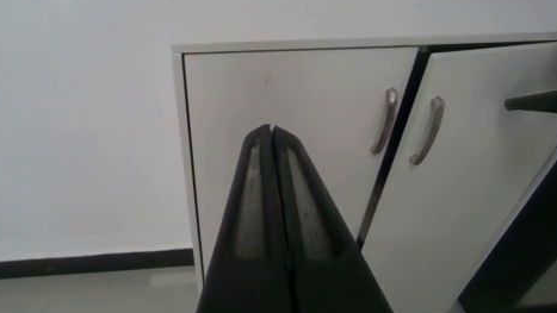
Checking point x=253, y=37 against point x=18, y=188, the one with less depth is point x=253, y=37.
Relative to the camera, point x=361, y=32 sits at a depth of 15.4 inches.
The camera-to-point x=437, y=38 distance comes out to 15.7 inches.
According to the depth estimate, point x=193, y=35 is 14.0 inches from the camera.
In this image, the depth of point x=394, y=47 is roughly 15.6 inches.
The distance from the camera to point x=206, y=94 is 14.8 inches.
